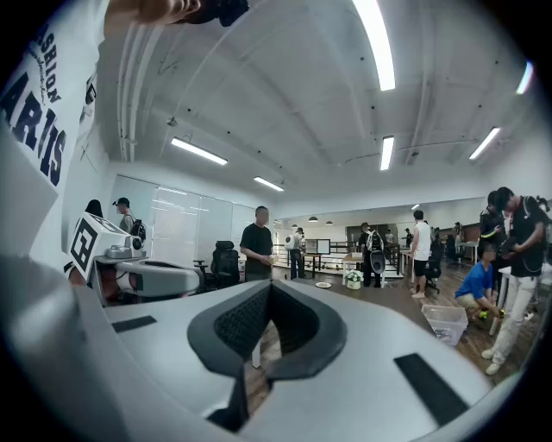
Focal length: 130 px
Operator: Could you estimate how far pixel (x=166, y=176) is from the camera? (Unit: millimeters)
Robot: Roughly 2633 mm.
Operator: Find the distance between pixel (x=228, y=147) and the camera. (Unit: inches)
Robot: Looks like 121.5 in.
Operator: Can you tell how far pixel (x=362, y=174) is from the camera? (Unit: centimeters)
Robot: Roughly 374.2 cm.
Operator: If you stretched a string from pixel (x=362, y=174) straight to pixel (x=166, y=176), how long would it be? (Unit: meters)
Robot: It's about 5.778 m.
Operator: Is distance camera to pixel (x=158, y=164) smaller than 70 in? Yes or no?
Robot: no
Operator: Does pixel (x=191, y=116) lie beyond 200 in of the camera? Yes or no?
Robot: no
